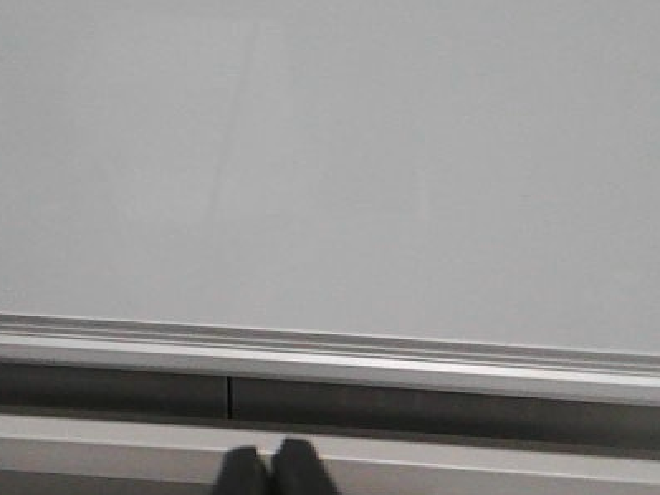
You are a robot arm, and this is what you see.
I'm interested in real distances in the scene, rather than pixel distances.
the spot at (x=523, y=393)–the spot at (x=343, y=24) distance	5.8 in
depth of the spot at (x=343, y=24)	9.9 in
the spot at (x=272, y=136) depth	10.5 in
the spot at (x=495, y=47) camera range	10.0 in
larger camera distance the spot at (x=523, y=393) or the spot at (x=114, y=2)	the spot at (x=523, y=393)
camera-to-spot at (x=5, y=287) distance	11.6 in
